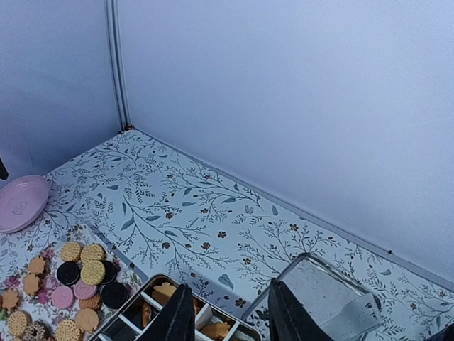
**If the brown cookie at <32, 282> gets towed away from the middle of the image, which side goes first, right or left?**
Left.

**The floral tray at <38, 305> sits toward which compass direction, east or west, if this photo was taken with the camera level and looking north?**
West.

